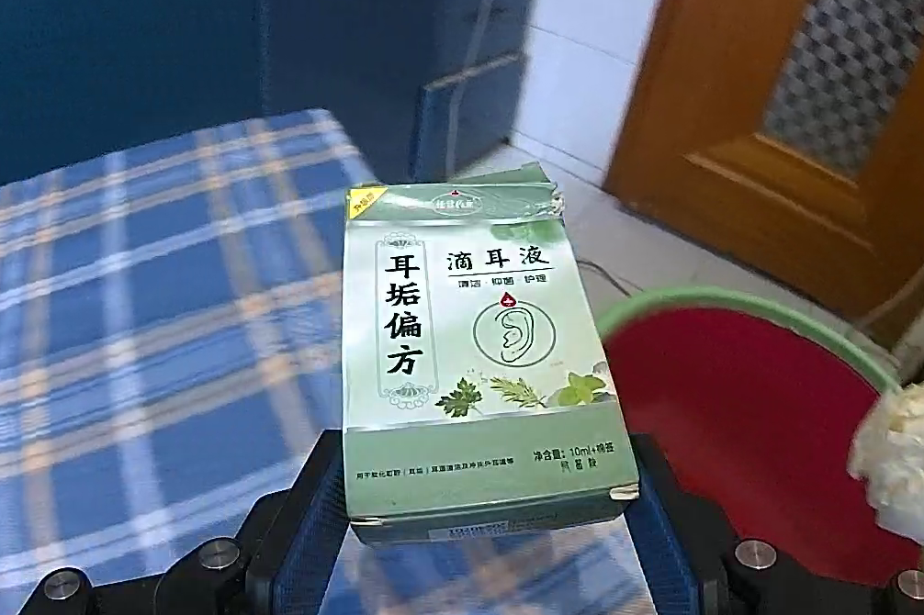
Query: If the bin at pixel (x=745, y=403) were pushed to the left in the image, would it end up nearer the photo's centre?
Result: Yes
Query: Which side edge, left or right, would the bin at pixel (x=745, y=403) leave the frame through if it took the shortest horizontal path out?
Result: Right
